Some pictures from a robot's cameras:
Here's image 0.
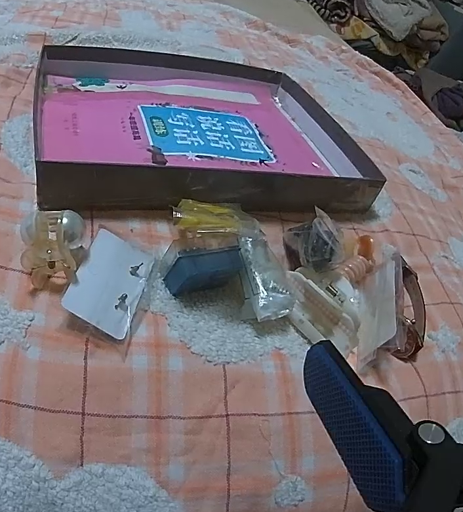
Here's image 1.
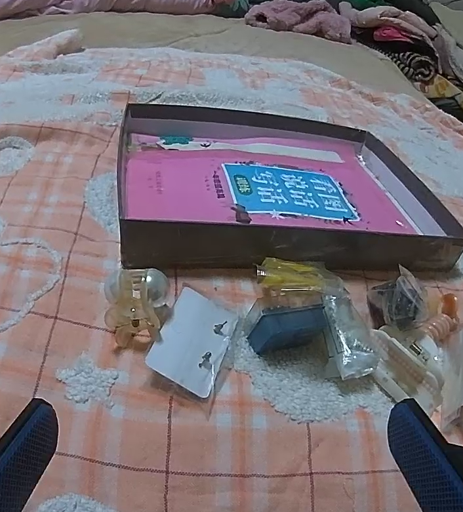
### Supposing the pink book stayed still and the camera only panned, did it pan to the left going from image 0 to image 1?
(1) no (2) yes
(2) yes

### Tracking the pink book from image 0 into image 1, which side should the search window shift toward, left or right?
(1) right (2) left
(1) right

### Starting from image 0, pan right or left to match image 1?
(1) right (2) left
(2) left

